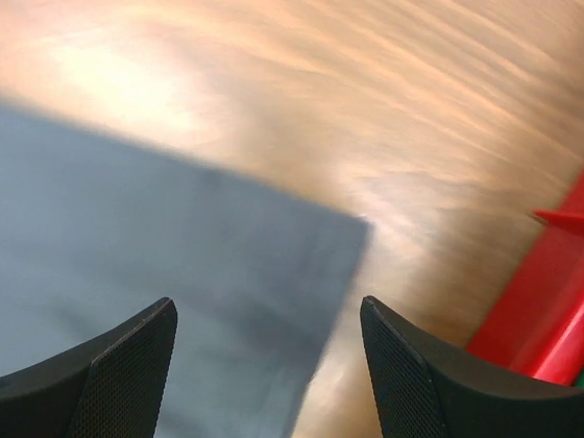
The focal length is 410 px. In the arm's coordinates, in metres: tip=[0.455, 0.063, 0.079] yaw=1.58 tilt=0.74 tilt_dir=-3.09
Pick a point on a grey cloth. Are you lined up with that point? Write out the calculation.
Grey cloth: pixel (74, 226)
Spot straight below the gripper: (274, 275)
Gap right in the picture ≈ -0.102 m
Gap up in the picture ≈ 0.026 m
Picture right, in the arm's axes = (cos(yaw), sin(yaw)) = (cos(1.58), sin(1.58)) = (-0.009, 1.000)
Picture up, in the arm's axes = (-sin(yaw), cos(yaw)) = (-1.000, -0.009)
Move = gap right · picture right + gap up · picture up = -0.102 · (-0.009, 1.000) + 0.026 · (-1.000, -0.009) = (-0.025, -0.102) m
New position = tip + move = (0.455, 0.063) + (-0.025, -0.102) = (0.430, -0.039) m
Distance to move = √((-0.025)² + (-0.102)²) = 0.105 m
Lined up (within 0.02 m)? 0.105 ≥ 0.02, so no
